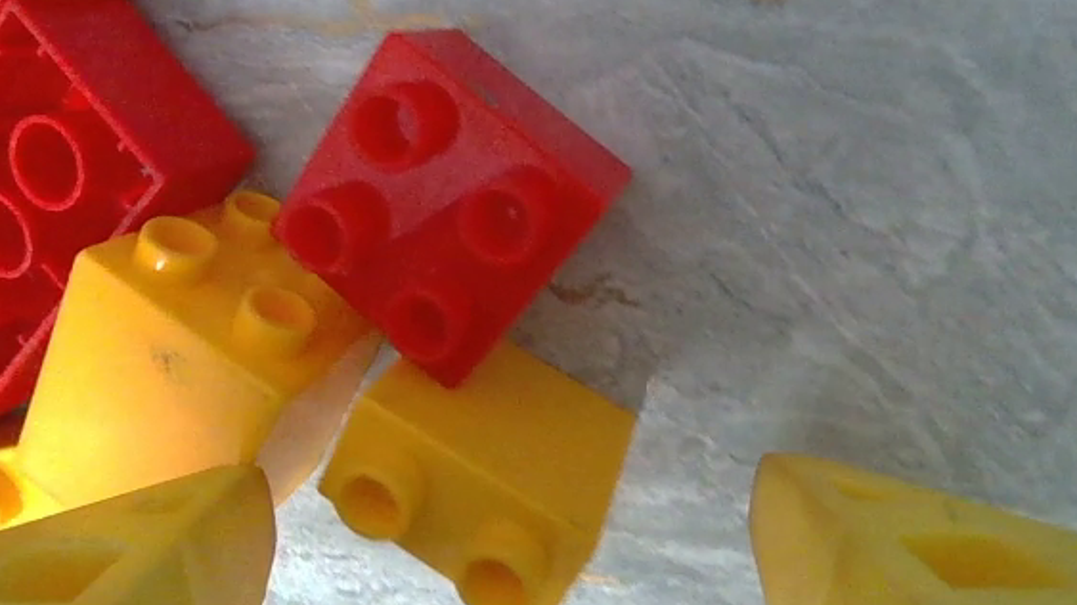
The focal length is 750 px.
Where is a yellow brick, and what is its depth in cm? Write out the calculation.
Position in the image: (483, 491)
Edge pixels: (362, 398), (598, 540)
Size in the image = √((598 - 362)² + (540 - 398)²) = 275 px
True size ≈ 3.1 cm
Depth = focal length · true size / size in the image = 750 · 3.1 / 275 = 8.5 cm
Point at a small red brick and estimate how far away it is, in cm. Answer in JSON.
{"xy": [454, 203], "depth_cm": 8.6}
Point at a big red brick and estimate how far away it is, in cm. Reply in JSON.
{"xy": [4, 194], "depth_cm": 10.4}
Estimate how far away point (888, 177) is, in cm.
8.8
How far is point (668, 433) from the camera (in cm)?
10.5
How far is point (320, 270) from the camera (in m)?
0.091
